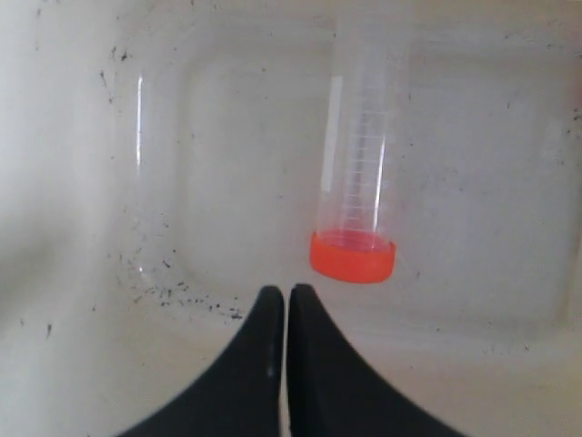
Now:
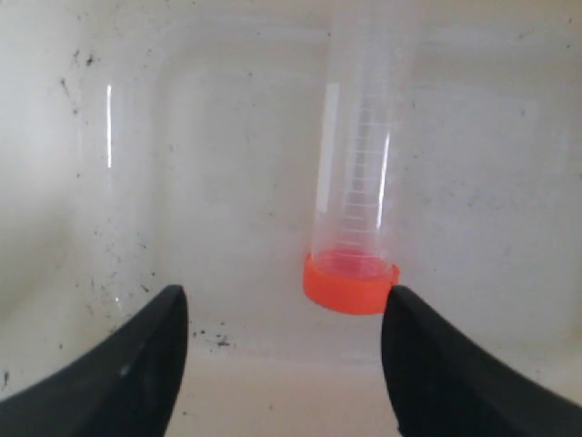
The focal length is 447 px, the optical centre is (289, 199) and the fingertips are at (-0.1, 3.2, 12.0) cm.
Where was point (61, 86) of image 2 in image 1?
[100, 77]
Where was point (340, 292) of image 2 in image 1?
[341, 260]
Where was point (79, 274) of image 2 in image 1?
[110, 249]
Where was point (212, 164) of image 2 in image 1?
[228, 151]
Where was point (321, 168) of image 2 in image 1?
[325, 152]
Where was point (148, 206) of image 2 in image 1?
[171, 188]
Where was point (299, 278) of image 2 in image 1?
[306, 252]
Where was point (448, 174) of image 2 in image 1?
[441, 160]
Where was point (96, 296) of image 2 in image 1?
[124, 269]
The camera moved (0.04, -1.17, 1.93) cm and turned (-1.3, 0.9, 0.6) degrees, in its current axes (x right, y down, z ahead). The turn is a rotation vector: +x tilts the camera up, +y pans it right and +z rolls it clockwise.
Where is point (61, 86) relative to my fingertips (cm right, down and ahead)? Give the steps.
Match in image 1: (100, 77)
Lens distortion: small
With the camera's turn undone = (100, 77) rotated by (1.3, -0.9, -0.6) degrees = (89, 67)
Disparity in x = 89 − 61 = 28 px
Pixels from centre = 89 − 289 = -200 px
Depth = (focal length × move right − pixels from centre × move ahead) / disparity = (447 × 0.04 − (-200) × 1.93) / 28 = (17.88 − (-386)) / 28 = 403.88 / 28 = 14.4 cm
Right of the camera = (x − centre x) × depth / focal length = (61 − 289) × 14.4 / 447 = -7.3 cm
Down from the camera = (y − centre y) × depth / focal length = (86 − 199) × 14.4 / 447 = -3.6 cm
Offset = (right, down, depth) − fingertips = (-7.3, -3.6, 14.4) − (-0.1, 3.2, 12.0) = (-7.2, -6.8, 2.4) cm
Between the fingers? no
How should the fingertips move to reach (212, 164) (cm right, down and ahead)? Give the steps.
Match in image 1: (228, 151)
Lens distortion: small
With the camera's turn undone = (228, 151) rotated by (1.3, -0.9, -0.6) degrees = (220, 141)
Disparity in y = 141 − 164 = -23 px
Pixels from centre = 141 − 199 = -58 px
Depth = (focal length × move down − pixels from centre × move ahead) / disparity = (447 × (-1.17) − (-58) × 1.93) / (-23) = (-522.99 − (-111.94)) / (-23) = -411.05 / (-23) = 17.9 cm
Right of the camera = (x − centre x) × depth / focal length = (212 − 289) × 17.9 / 447 = -3.1 cm
Down from the camera = (y − centre y) × depth / focal length = (164 − 199) × 17.9 / 447 = -1.4 cm
Offset = (right, down, depth) − fingertips = (-3.1, -1.4, 17.9) − (-0.1, 3.2, 12.0) = (-3.0, -4.6, 5.9) cm
Between the fingers? no
